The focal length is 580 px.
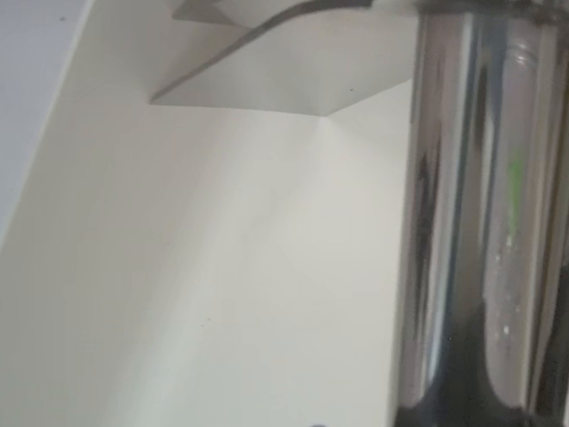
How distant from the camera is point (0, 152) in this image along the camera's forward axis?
0.934 feet

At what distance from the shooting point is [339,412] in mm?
220

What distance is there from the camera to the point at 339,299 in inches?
8.50

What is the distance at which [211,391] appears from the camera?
24.2cm

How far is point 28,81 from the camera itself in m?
0.28

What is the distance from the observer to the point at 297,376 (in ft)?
0.74

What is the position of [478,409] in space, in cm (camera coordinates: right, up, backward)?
(2.6, -2.4, -7.9)

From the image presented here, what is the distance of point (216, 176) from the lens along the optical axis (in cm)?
23.0

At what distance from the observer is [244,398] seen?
0.24m

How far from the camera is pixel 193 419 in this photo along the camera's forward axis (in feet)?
0.81
